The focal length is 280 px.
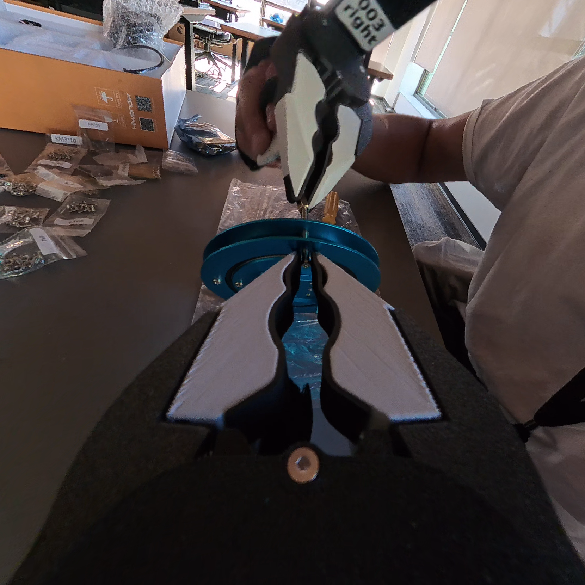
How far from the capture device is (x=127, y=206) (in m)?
0.310

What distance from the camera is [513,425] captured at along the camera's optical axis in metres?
0.305

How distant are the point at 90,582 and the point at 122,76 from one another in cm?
45.6

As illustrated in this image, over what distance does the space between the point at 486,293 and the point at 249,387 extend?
1.252 feet

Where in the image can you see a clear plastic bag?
(254, 199)

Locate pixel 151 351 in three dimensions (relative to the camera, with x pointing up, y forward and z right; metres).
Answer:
(-0.041, 0.206, -0.097)

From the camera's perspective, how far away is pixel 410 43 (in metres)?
4.153

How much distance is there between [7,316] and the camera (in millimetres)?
204

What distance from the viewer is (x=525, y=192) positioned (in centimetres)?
30.2

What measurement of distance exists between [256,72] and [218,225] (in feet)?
0.495

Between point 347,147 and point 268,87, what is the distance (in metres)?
0.071

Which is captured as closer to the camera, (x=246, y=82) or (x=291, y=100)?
(x=291, y=100)

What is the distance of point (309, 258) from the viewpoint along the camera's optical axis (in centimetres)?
14.6

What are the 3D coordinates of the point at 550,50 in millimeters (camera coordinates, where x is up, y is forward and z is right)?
(1719, 1840, 1835)

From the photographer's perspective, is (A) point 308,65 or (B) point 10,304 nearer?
(A) point 308,65

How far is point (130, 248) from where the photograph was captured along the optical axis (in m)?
0.269

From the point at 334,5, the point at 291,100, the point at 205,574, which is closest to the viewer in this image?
the point at 205,574

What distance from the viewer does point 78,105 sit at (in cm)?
35.4
